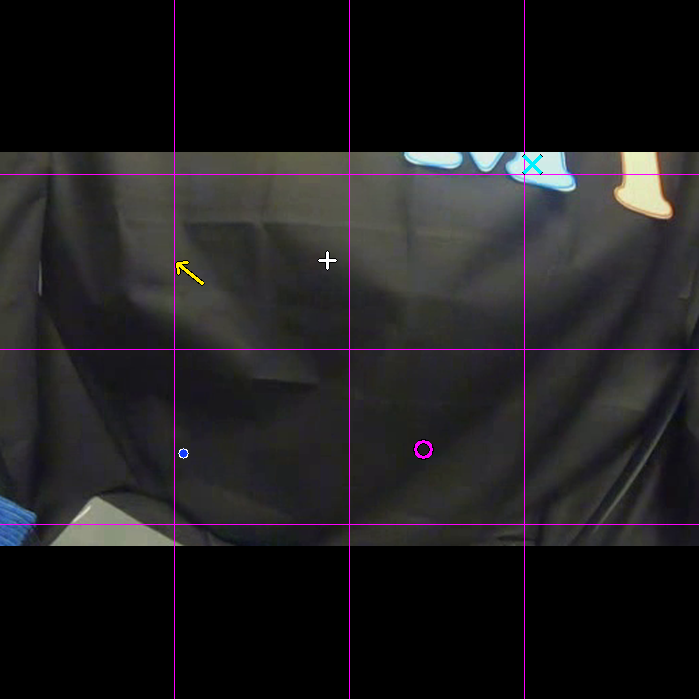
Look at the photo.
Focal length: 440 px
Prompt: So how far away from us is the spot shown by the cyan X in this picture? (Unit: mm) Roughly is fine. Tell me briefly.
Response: Depth: 750 millimeters.

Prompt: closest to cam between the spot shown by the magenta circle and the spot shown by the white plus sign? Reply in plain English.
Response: The spot shown by the white plus sign, I think.

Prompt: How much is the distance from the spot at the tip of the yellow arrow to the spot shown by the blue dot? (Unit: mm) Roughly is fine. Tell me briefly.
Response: Somewhere around 474 millimeters.

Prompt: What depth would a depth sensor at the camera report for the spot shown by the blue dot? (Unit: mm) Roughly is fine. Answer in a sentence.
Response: Its depth is about 896 millimeters.

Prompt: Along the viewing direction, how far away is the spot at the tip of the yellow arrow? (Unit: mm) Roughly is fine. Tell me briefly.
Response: Depth: 824 millimeters.

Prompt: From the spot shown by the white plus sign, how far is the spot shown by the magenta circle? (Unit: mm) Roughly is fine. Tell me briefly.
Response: ~489 millimeters

